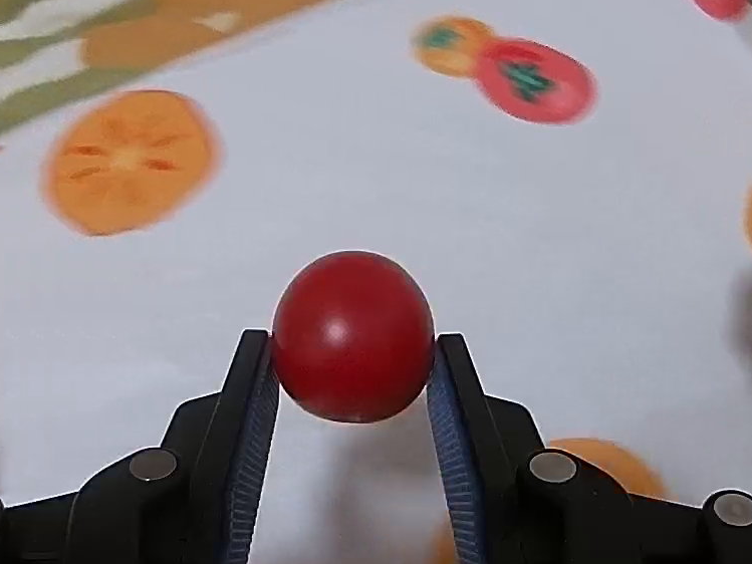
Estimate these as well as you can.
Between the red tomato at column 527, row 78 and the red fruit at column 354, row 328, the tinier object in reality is the red fruit.
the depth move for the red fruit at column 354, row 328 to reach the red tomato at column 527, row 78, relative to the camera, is farther
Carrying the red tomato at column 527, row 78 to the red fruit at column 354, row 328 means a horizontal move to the left in the frame.
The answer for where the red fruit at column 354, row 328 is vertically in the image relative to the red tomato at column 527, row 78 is down.
